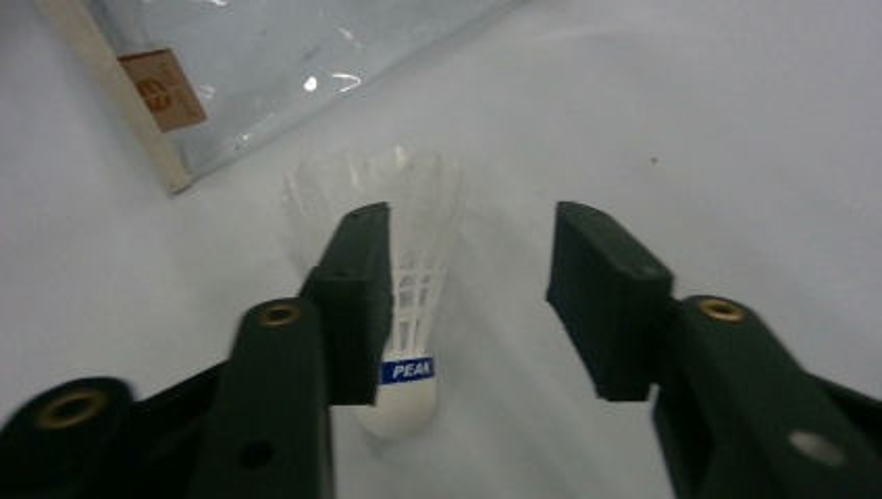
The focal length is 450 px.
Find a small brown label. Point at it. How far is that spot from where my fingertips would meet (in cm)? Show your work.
Where the fingertips would meet: pixel (476, 275), depth ≈ 11.2 cm
Small brown label: pixel (154, 69), depth ≈ 15.8 cm
Forward = object depth − fingertip depth = 15.8 − 11.2 = 4.6 cm
Right of the fingertips ≈ -10.9 cm
Down from the fingertips ≈ -7.0 cm
Distance = √(forward² + right² + down²) = √(4.6² + (-10.9)² + (-7.0)²) = 13.7 cm
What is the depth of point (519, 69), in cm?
20.9
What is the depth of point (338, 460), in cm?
14.2
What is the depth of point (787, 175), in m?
0.170
